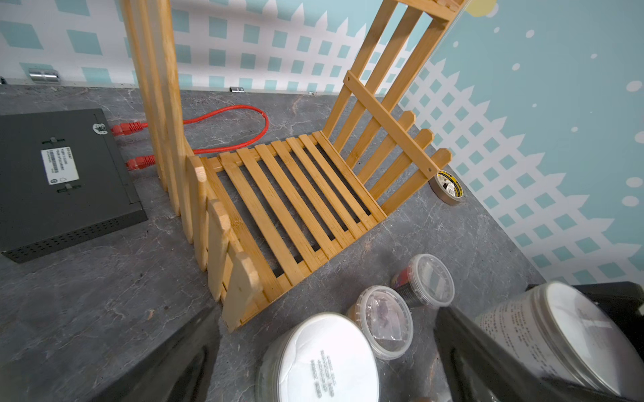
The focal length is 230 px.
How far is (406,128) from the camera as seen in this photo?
334 mm

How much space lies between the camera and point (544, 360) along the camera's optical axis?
0.597 ft

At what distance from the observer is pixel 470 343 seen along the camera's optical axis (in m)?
0.071

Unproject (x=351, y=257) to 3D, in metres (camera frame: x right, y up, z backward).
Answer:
(0.042, -0.092, -0.352)

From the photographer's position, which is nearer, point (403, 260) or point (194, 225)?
point (194, 225)

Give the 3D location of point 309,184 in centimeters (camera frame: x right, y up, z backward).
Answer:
(-2.6, 1.6, -37.4)

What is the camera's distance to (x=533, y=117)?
554mm

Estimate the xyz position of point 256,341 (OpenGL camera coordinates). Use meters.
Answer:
(-0.075, -0.150, -0.245)

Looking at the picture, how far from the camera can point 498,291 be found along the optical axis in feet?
1.463

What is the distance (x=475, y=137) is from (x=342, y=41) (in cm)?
45.8

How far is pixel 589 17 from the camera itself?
0.458 meters

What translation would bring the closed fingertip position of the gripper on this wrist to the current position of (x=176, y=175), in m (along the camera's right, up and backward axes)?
(-0.127, 0.066, -0.096)

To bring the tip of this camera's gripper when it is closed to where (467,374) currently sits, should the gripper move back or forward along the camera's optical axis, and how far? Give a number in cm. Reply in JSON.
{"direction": "back", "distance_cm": 2.2}

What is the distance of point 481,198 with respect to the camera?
2.228ft

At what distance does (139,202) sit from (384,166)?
0.443 m

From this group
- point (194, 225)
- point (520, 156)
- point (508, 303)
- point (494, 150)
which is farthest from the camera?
point (494, 150)

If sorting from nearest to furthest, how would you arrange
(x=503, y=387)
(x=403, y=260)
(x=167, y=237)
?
(x=503, y=387) < (x=167, y=237) < (x=403, y=260)

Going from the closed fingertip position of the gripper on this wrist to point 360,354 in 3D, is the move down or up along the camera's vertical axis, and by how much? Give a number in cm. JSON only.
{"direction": "down", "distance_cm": 7.4}

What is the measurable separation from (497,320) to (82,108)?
0.563 m

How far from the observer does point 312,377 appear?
0.164m

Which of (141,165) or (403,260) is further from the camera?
(403,260)

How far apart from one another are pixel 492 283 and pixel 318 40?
2.017 feet

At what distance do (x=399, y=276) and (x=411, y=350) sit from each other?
9.1cm

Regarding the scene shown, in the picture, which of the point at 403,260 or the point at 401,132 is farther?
the point at 403,260

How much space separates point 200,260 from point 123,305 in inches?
2.93

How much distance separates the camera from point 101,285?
0.219 meters

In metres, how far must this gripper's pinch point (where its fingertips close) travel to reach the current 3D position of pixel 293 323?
0.202
